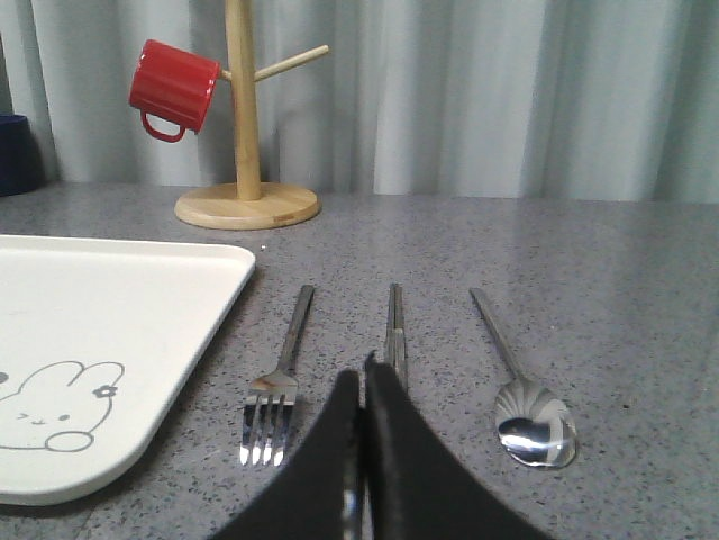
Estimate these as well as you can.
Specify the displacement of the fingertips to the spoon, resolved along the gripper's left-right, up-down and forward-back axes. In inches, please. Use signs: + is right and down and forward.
[3.2, 3.7, 4.8]

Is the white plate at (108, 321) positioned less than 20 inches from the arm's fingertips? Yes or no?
yes

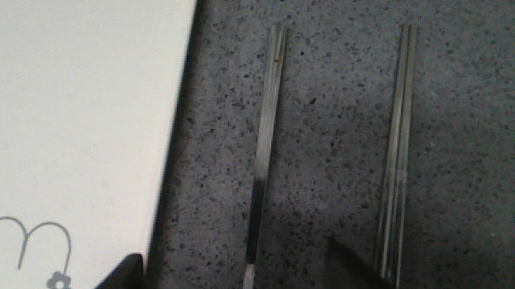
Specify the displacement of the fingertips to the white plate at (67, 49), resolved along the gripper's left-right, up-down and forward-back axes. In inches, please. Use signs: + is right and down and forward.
[-3.4, -1.8, 5.4]

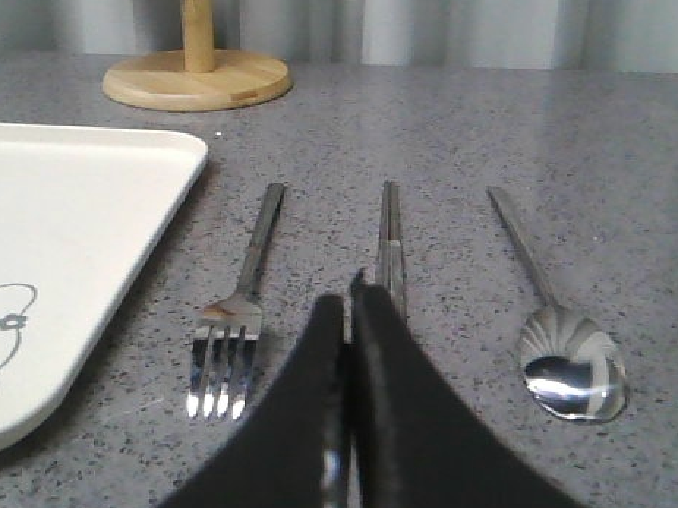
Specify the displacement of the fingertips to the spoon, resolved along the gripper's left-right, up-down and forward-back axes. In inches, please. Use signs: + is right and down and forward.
[3.1, 3.7, 4.8]

